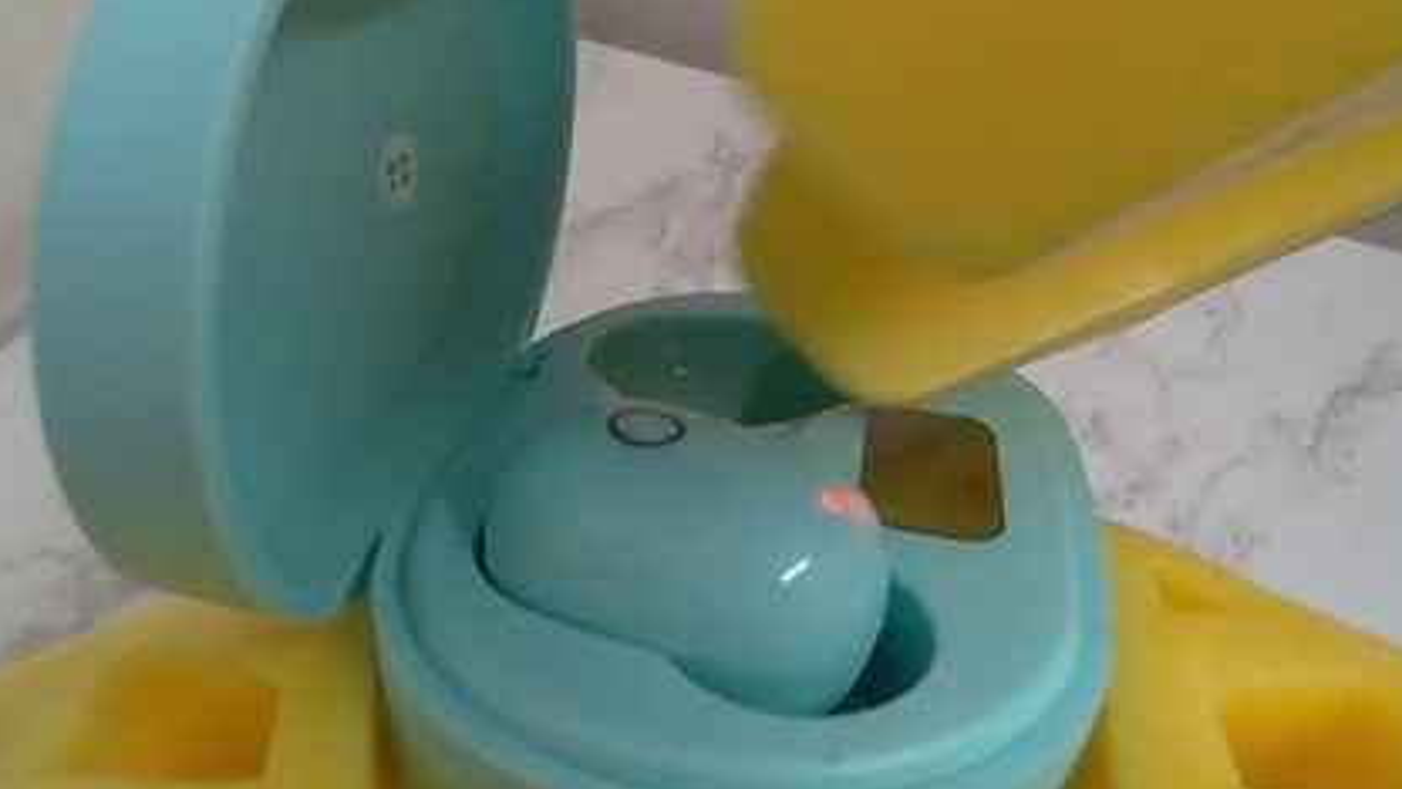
dist the earbud located at (662,531) to the turquoise charging case located at (305,396)? Answer in a sentence.
The real-world distance between the earbud located at (662,531) and the turquoise charging case located at (305,396) is approximately 2.5 centimeters.
longest dimension the earbud located at (662,531)
Answer in a sentence.
The span of the earbud located at (662,531) along its longest direction is 2.1 centimeters.
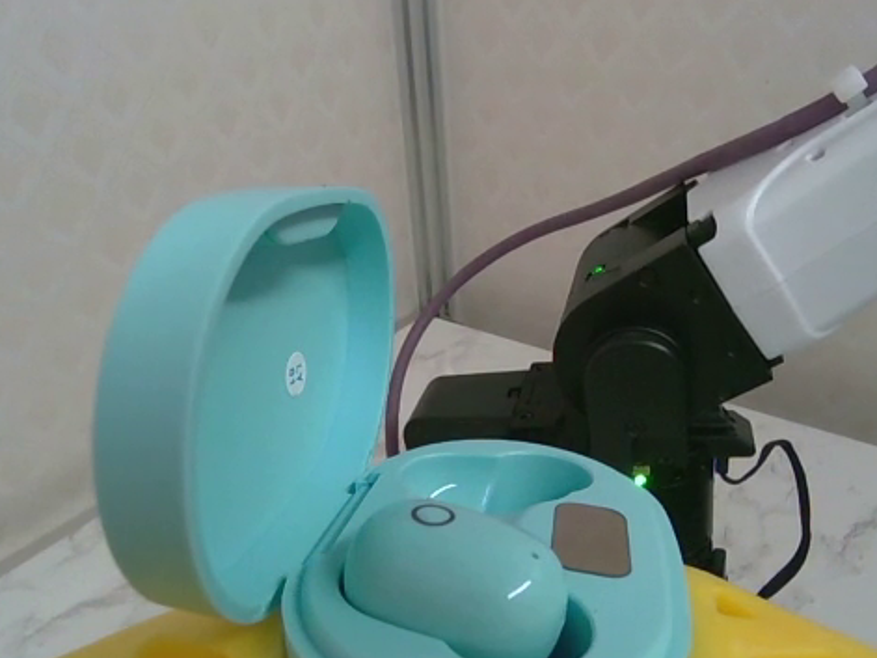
dist the small round white sticker located at (296,371) to the turquoise charging case located at (248,358)? Answer in a sentence.
The real-world distance between the small round white sticker located at (296,371) and the turquoise charging case located at (248,358) is approximately 1.2 centimeters.
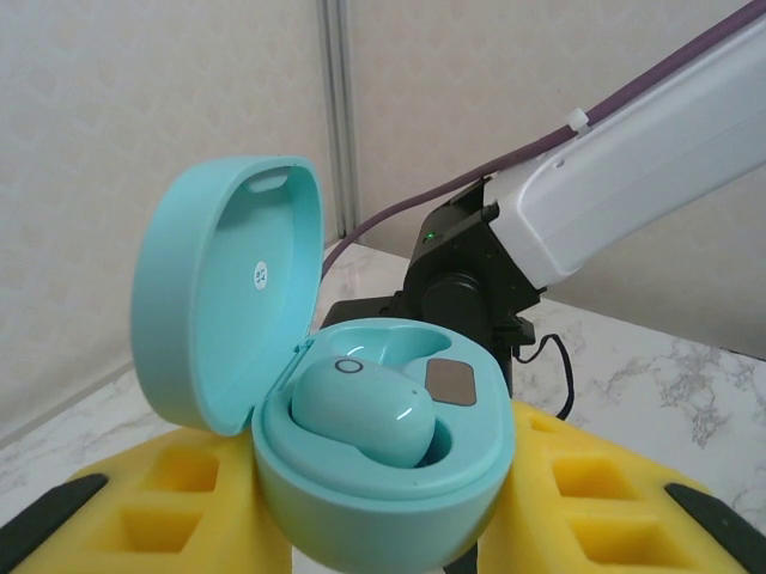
dist the mint-teal rounded plastic charging case located at (228,280) to the earbud located at (352,401)? Answer in a sentence.
The real-world distance between the mint-teal rounded plastic charging case located at (228,280) and the earbud located at (352,401) is approximately 3.1 centimeters.
